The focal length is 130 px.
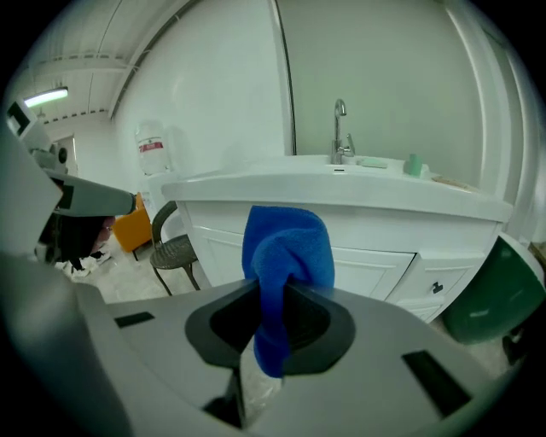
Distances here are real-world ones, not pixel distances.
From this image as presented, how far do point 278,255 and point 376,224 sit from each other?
0.206m

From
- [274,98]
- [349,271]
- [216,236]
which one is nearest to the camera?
[349,271]

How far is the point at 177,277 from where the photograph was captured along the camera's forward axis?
907mm

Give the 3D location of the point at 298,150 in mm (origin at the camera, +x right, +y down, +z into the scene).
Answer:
(160, -425, 774)

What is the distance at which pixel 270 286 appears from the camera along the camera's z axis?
0.297 feet

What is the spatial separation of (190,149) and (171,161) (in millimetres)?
288

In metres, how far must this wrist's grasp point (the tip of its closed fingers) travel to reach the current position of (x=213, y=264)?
0.412

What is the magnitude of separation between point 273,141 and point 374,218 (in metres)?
0.640

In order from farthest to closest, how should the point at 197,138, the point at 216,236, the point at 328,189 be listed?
the point at 197,138 → the point at 216,236 → the point at 328,189

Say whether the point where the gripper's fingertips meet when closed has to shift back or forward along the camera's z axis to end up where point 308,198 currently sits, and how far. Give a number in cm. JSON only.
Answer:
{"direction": "forward", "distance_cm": 8.6}

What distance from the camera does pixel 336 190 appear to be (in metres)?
0.174

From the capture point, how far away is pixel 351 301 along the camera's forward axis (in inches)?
2.19

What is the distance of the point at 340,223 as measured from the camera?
216 millimetres

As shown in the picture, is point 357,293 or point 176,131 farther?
point 176,131

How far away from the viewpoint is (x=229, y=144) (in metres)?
0.741

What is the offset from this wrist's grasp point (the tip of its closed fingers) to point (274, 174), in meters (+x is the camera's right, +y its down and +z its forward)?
(0.008, -0.117, 0.086)

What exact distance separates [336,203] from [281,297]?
0.152 metres

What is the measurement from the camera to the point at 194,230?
1.244ft

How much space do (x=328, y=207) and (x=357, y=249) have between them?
0.111 m

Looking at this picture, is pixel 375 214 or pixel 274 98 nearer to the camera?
pixel 375 214

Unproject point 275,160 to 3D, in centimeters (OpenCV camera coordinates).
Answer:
(1.3, -28.7, 63.8)

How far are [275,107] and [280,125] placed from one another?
10.2 centimetres

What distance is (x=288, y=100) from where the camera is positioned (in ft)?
2.048

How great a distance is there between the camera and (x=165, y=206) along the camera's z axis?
815 mm

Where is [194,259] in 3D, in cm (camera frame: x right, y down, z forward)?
(-42.4, 22.9, 60.6)

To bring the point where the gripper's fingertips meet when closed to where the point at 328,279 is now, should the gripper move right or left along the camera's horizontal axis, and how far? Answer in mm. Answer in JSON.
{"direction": "right", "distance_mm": 52}
